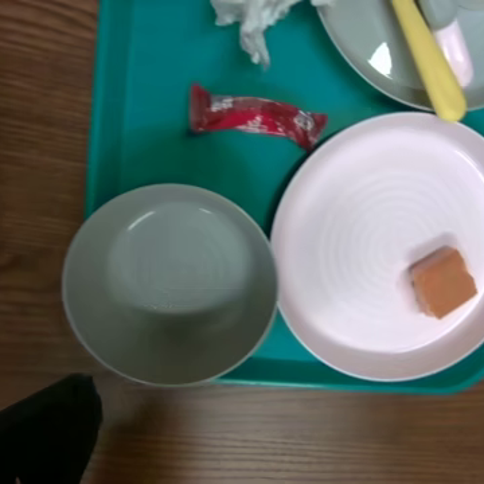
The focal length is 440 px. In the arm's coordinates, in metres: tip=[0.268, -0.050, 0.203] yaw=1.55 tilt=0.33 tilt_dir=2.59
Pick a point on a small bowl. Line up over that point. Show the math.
Small bowl: pixel (170, 285)
Where the gripper would land: (254, 246)
Gap right in the image ~ -0.055 m
Gap up in the image ~ -0.029 m
Image right, in the arm's axes = (cos(yaw), sin(yaw)) = (cos(1.55), sin(1.55)) = (0.021, 1.000)
Image up, in the arm's axes = (-sin(yaw), cos(yaw)) = (-1.000, 0.021)
Move = gap right * image right + gap up * image up = -0.055 * (0.021, 1.000) + (-0.029) * (-1.000, 0.021) = (0.028, -0.056) m
Goal = tip + move = (0.268, -0.050) + (0.028, -0.056) = (0.296, -0.106) m
Distance to move = sqrt(0.028**2 + (-0.056)**2) = 0.063 m
Lined up already (within 0.02 m)? 0.063 >= 0.02, so no
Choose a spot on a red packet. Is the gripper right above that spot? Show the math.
Red packet: pixel (257, 114)
Where the gripper would land: (254, 246)
Gap right in the image ~ 0.002 m
Gap up in the image ~ 0.082 m
Image right, in the arm's axes = (cos(yaw), sin(yaw)) = (cos(1.55), sin(1.55)) = (0.021, 1.000)
Image up, in the arm's axes = (-sin(yaw), cos(yaw)) = (-1.000, 0.021)
Move = gap right * image right + gap up * image up = 0.002 * (0.021, 1.000) + 0.082 * (-1.000, 0.021) = (-0.082, 0.004) m
Goal = tip + move = (0.268, -0.050) + (-0.082, 0.004) = (0.186, -0.046) m
Distance to move = sqrt((-0.082)**2 + 0.004**2) = 0.082 m
Lined up (within 0.02 m)? 0.082 >= 0.02, so no
